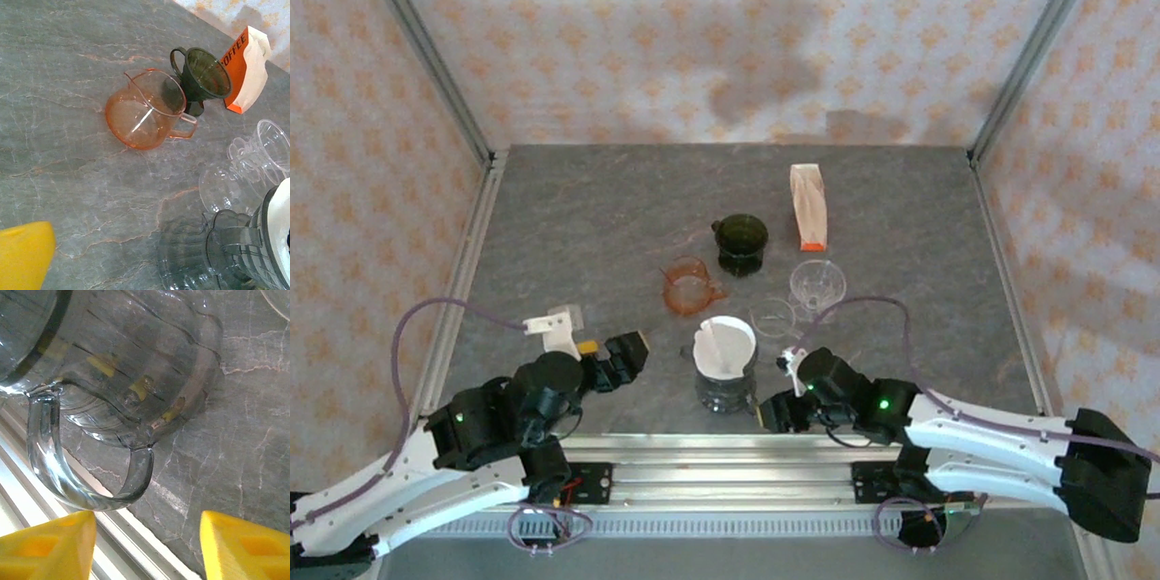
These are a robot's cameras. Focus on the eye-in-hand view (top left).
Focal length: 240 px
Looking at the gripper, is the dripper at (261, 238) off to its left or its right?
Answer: Right
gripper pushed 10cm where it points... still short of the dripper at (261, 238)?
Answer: No
